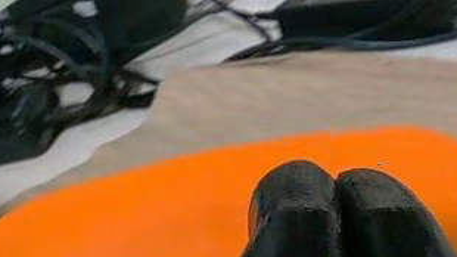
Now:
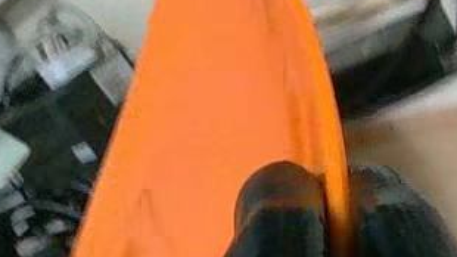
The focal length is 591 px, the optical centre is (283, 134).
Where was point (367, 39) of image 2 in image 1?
out of view
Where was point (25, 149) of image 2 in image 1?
out of view
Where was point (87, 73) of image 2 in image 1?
out of view
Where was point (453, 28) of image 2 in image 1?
out of view
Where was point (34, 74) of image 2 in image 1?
out of view
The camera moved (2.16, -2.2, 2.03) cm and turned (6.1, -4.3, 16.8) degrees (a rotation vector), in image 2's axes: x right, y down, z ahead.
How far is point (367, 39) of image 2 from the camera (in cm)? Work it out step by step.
In image 1: out of view, so can't triangulate
Estimated depth ≈ 40.3 cm
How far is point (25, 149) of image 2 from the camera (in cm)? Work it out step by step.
In image 1: out of view, so can't triangulate
Estimated depth ≈ 52.2 cm
